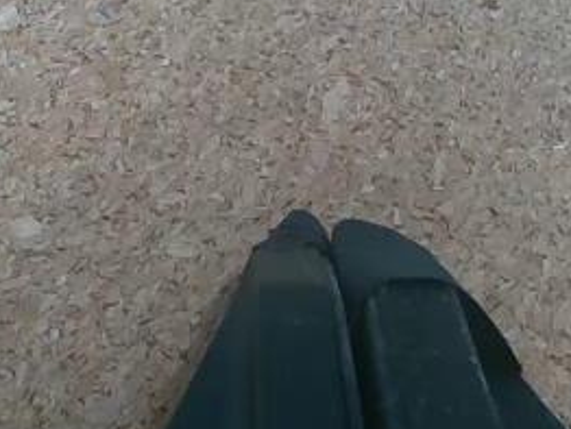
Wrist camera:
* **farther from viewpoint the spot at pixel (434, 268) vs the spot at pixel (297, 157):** spot at pixel (297, 157)
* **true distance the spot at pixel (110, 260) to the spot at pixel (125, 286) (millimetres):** 4
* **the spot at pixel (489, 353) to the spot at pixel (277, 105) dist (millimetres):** 55
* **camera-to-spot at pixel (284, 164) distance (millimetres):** 114
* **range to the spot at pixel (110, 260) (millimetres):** 103
